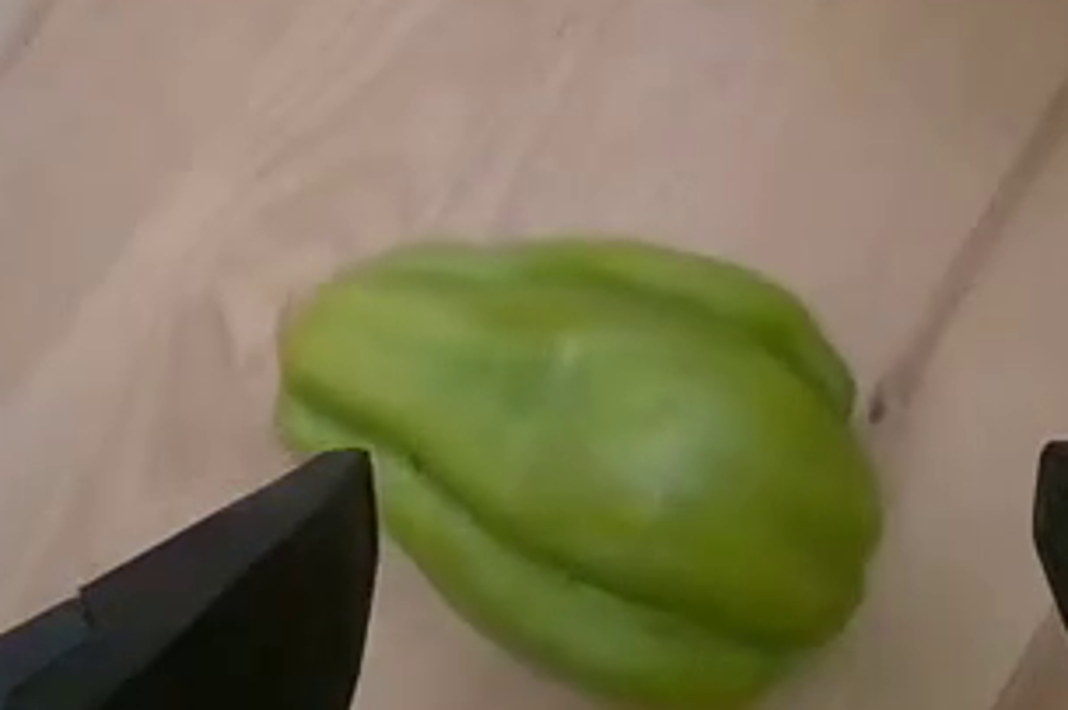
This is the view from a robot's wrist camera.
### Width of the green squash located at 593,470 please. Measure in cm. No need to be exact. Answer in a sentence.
Edge to edge, the green squash located at 593,470 spans 9 cm.

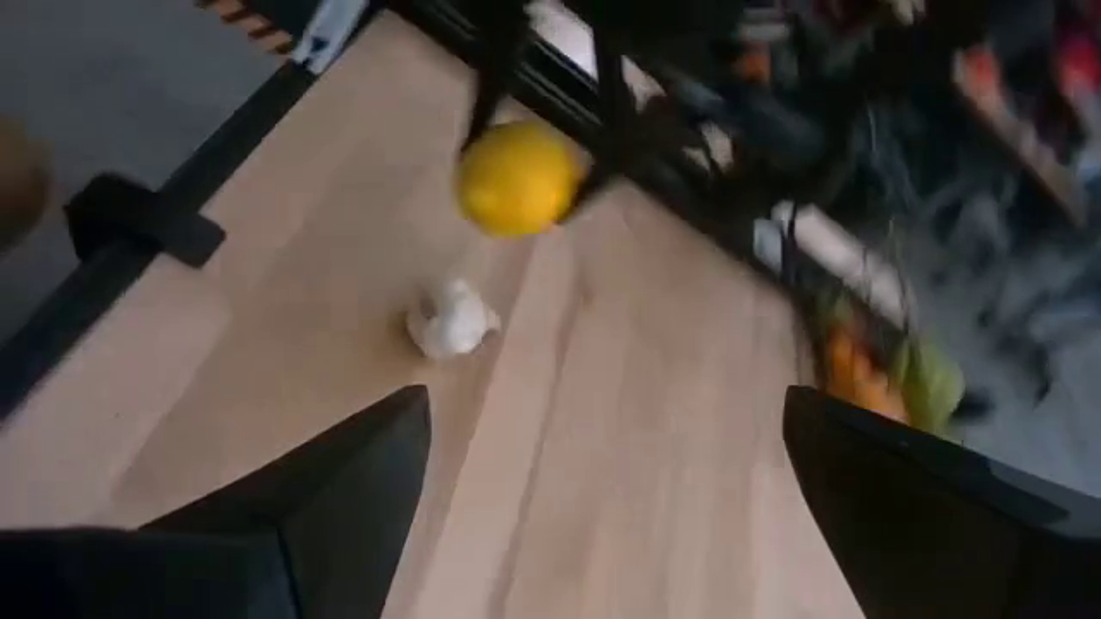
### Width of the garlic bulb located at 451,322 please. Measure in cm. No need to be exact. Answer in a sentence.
Edge to edge, the garlic bulb located at 451,322 spans 5 cm.

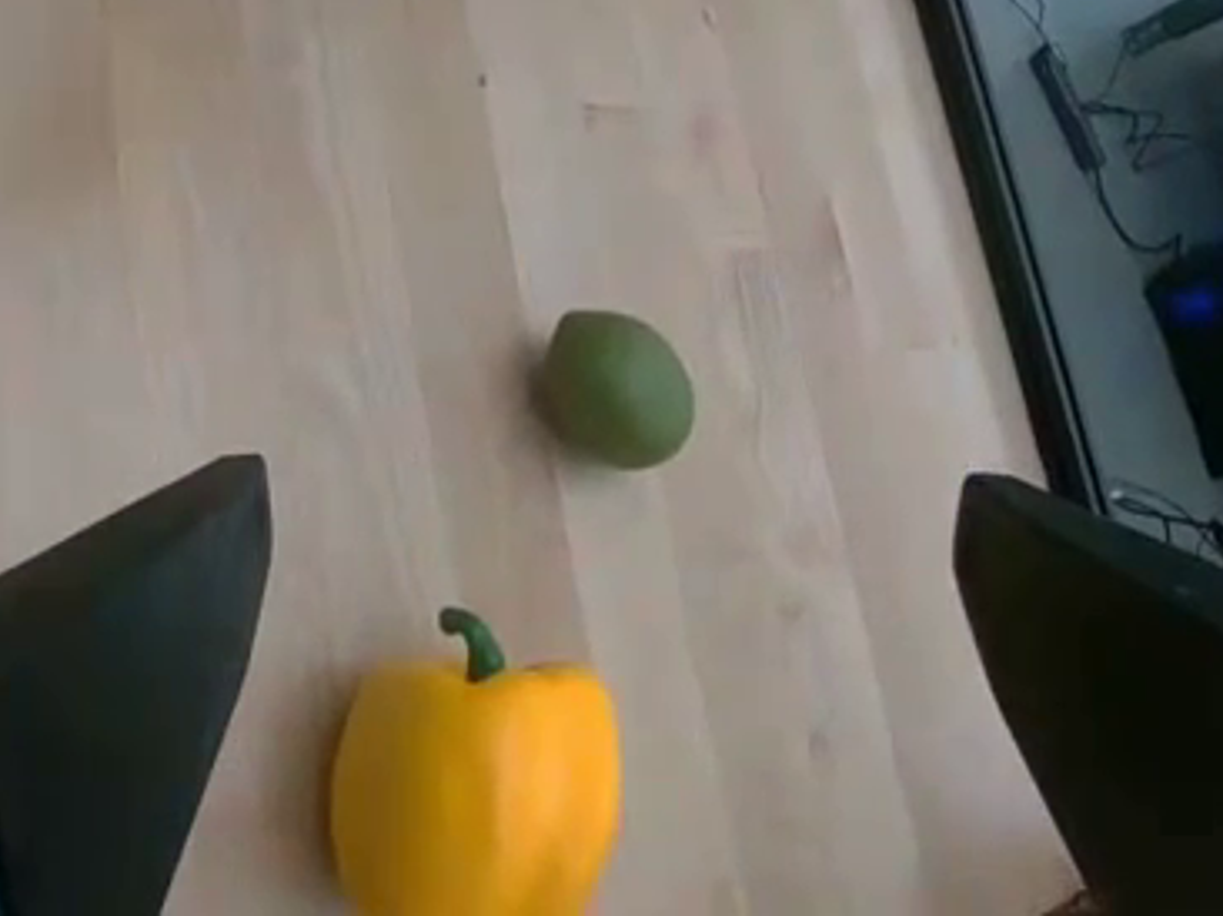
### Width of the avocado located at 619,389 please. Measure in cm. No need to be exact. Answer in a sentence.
Edge to edge, the avocado located at 619,389 spans 6 cm.

